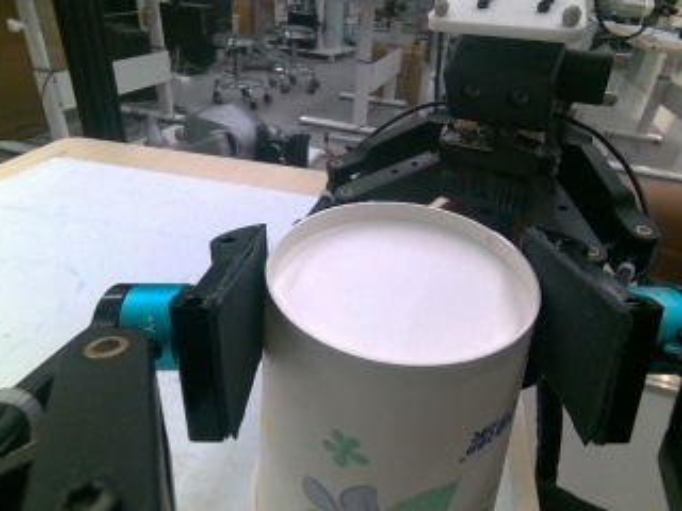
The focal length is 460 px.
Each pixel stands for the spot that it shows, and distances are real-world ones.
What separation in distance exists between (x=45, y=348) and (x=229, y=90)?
10.401 ft

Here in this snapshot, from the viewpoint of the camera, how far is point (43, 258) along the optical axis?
14.64 inches

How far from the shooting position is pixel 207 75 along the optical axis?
371.4 cm

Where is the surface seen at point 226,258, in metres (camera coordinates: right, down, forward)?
(-0.021, 0.001, 0.087)

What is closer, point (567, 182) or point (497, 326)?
point (497, 326)

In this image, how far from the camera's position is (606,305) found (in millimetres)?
72

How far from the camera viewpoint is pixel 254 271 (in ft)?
0.298

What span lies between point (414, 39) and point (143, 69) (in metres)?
1.982

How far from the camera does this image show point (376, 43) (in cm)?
307.1

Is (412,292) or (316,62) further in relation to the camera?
(316,62)

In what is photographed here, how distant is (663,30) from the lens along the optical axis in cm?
247.2

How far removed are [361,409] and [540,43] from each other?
147 mm

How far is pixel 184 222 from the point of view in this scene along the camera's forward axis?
1.435 feet

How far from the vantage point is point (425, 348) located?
0.256 ft

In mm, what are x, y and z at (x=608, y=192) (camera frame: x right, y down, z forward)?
(97, -23, 165)

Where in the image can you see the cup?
[401,360]

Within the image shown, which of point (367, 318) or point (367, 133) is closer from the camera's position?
point (367, 318)

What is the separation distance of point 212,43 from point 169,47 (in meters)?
0.412
